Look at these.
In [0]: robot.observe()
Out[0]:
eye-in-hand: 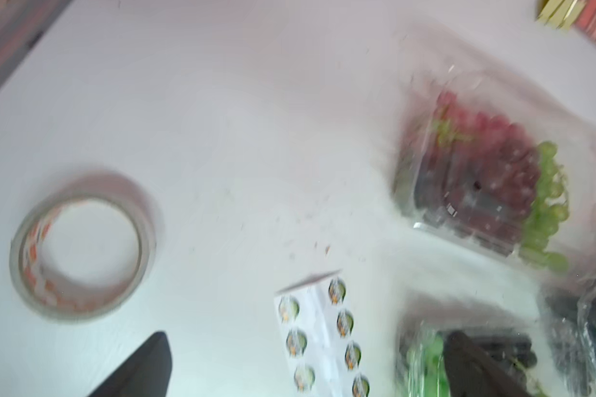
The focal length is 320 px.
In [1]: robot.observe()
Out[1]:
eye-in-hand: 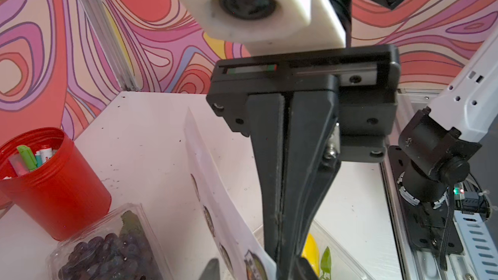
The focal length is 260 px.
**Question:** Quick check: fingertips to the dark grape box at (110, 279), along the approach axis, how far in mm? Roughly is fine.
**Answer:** I'd say 145 mm.

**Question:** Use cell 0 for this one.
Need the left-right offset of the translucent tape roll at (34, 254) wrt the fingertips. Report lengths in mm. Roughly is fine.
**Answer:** It comes to 209 mm to the left.

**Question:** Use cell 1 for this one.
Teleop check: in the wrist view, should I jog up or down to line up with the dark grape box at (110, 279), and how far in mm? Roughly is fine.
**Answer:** Moving 218 mm down aligns it.

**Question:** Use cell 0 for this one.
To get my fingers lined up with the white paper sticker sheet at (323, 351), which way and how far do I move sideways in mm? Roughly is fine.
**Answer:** I'd say 15 mm to the right.

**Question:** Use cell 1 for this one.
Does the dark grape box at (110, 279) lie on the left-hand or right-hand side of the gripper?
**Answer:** My answer: left.

